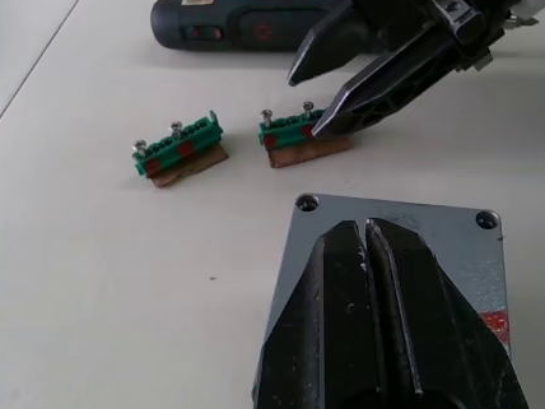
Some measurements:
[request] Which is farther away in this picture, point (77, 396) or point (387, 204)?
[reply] point (77, 396)
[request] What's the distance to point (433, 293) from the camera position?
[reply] about 2.7 inches
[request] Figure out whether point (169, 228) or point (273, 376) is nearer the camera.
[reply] point (273, 376)
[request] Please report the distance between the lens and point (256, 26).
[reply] about 11.8 inches
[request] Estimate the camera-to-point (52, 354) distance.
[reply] about 8.7 inches
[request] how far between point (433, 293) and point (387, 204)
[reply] about 4.3 inches
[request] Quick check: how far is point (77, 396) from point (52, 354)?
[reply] about 0.9 inches
